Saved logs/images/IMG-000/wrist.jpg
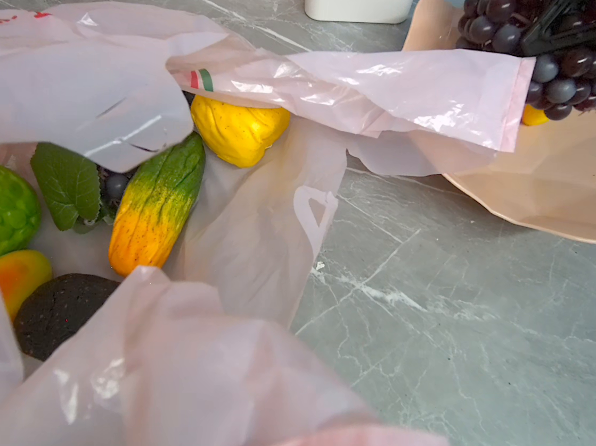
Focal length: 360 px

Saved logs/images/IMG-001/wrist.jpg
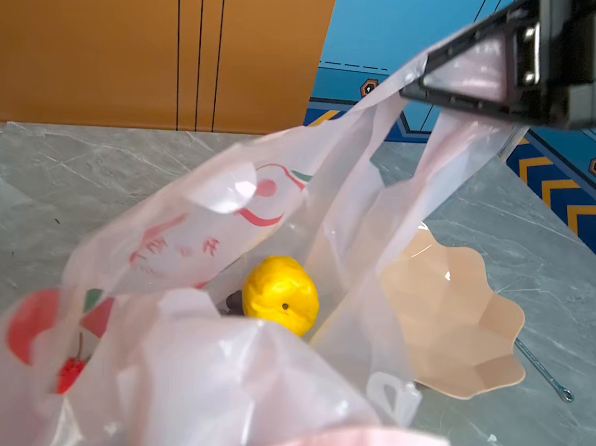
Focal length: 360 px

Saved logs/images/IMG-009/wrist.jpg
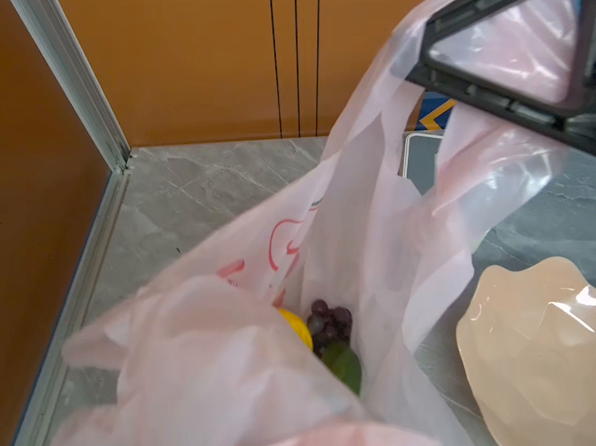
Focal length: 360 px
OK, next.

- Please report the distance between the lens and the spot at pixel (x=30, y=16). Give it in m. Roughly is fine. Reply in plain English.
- Somewhere near 0.47 m.
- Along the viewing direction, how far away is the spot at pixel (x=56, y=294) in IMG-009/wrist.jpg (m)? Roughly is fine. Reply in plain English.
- Maybe 0.54 m.
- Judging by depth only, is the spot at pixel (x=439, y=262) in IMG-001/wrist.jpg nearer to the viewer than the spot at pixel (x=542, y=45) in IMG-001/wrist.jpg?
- nope
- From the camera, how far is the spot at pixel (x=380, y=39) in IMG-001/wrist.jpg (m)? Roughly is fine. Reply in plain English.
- Somewhere near 0.72 m.
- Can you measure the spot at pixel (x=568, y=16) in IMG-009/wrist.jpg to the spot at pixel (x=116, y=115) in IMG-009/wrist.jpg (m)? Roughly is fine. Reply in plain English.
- 0.71 m or so.
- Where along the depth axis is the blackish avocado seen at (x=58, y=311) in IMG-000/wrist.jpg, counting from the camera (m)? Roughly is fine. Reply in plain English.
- It's 0.23 m away.
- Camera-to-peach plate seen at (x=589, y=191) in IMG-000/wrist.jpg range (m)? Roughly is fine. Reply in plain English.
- The depth is 0.31 m.
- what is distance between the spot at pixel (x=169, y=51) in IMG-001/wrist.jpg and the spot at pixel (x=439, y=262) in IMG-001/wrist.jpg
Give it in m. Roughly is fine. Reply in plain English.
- It comes to 0.57 m.
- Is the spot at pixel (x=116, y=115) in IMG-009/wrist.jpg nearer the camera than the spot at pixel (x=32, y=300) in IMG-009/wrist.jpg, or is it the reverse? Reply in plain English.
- The spot at pixel (x=32, y=300) in IMG-009/wrist.jpg is closer.
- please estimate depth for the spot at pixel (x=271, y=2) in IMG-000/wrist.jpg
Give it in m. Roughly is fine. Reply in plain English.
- 0.41 m, roughly.
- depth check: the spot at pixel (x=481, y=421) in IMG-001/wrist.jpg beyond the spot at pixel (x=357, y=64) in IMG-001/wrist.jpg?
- nope
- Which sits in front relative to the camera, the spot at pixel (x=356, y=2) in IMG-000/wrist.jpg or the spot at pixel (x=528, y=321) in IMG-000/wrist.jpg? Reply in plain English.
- The spot at pixel (x=528, y=321) in IMG-000/wrist.jpg, by the look of it.
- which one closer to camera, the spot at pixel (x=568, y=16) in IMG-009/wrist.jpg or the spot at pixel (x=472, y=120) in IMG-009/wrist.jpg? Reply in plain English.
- The spot at pixel (x=568, y=16) in IMG-009/wrist.jpg, it seems.
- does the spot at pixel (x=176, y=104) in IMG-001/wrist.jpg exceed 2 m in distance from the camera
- nope
